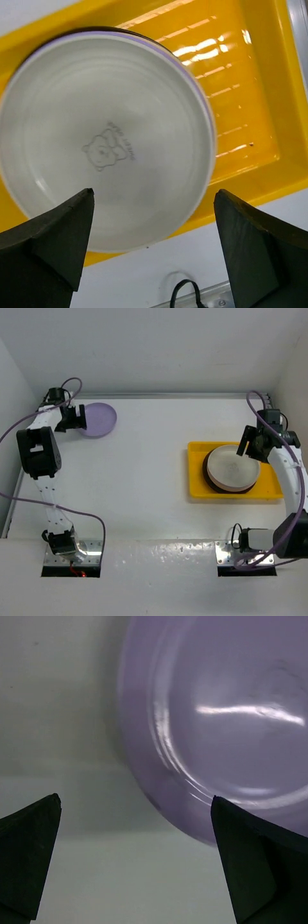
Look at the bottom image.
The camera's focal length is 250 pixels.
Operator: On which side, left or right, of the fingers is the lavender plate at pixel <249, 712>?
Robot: Right, judging by the image.
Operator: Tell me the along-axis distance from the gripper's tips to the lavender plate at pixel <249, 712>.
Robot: The lavender plate at pixel <249, 712>: 5.1 centimetres.
